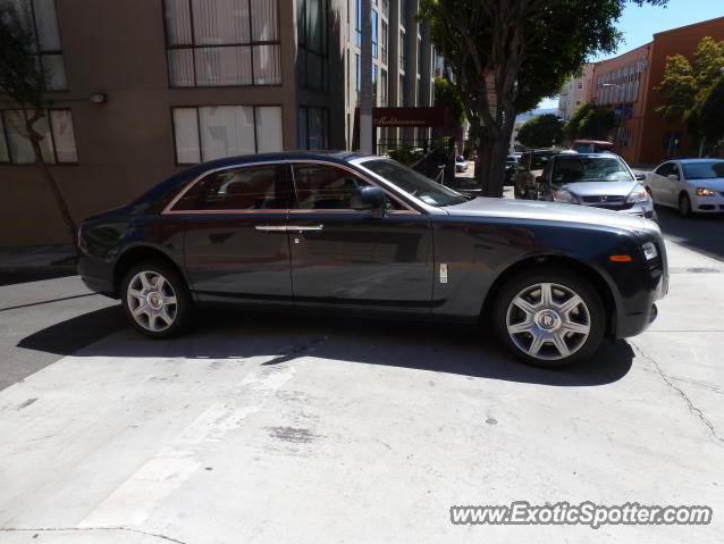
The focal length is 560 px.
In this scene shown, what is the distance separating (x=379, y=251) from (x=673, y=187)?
41.7 feet

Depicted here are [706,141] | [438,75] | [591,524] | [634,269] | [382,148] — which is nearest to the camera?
[591,524]

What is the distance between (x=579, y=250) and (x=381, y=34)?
29.7m

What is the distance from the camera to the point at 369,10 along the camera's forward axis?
33.9ft

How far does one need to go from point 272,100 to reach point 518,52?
853cm

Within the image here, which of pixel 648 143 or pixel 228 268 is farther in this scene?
pixel 648 143

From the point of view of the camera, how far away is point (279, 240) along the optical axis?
15.7 ft

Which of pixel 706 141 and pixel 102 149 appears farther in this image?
pixel 706 141

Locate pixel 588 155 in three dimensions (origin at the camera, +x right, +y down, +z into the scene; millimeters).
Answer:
(4593, -2370, 11448)

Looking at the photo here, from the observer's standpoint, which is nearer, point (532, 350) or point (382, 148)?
point (532, 350)

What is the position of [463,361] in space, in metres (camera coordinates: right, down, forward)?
(0.81, 0.71, 4.47)

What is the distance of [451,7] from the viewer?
60.3 feet

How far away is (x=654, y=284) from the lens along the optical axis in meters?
4.10

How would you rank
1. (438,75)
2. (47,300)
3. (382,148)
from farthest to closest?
(438,75) → (382,148) → (47,300)

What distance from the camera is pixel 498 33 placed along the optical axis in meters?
15.7

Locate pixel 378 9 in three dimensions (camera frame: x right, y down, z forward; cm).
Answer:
(84, -1334, 2873)

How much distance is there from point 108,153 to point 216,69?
12.1 ft

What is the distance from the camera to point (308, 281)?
475 cm

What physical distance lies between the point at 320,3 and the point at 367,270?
13.9 meters

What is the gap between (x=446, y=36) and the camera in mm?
20165

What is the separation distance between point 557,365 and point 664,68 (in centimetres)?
6620

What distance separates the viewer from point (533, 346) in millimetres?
4261

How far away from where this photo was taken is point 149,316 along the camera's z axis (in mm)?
5265
